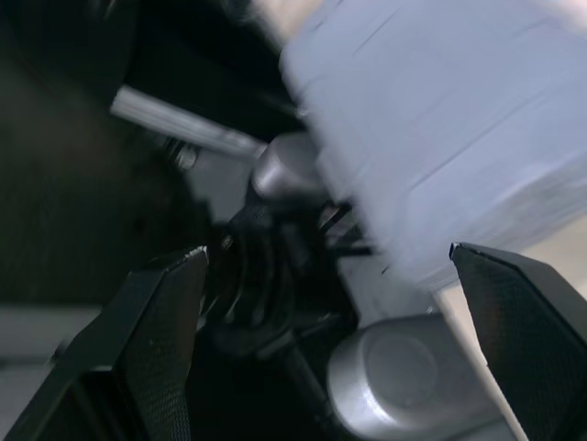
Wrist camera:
Q1. Need depth of point (x=97, y=412) from the camera. In inches, please. Answer in JSON.
A1. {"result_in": 2.2}

Q2. depth of point (x=562, y=226)
In inches, please. Answer in JSON.
A2. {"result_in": 5.6}

Q3. How far into the scene is point (x=477, y=329), counting from the camera? In inches, please. Answer in JSON.
A3. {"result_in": 3.6}

Q4. Report the depth value at point (x=499, y=354). In inches, please. Answer in JSON.
A4. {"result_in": 3.2}

Q5. Depth of point (x=402, y=422) from the viewer? In inches, please. Answer in JSON.
A5. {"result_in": 10.4}

Q6. Which of point (x=393, y=381) and point (x=470, y=254) is at the greater distance from the camera? Answer in JSON.
A6. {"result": "point (x=393, y=381)"}

Q7. Please determine how far apart point (x=402, y=422) and point (x=477, y=329) are. In inches, please. Answer in JSON.
A7. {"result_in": 8.3}

